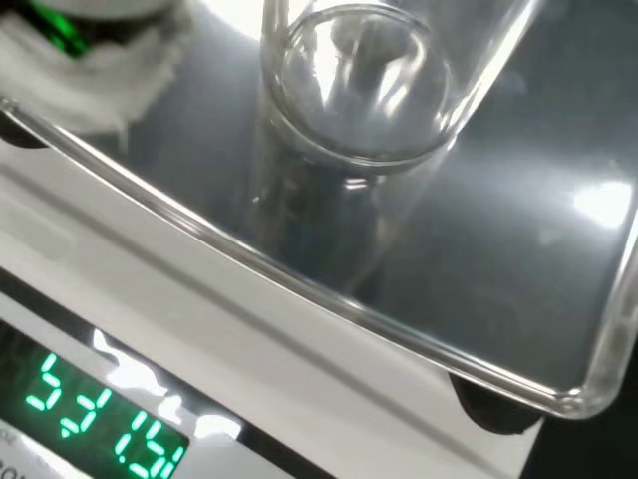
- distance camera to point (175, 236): 7 inches
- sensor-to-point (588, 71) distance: 8 inches
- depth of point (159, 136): 7 inches
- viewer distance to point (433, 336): 6 inches
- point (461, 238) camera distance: 7 inches
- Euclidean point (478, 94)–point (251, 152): 3 inches
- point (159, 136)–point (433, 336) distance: 4 inches
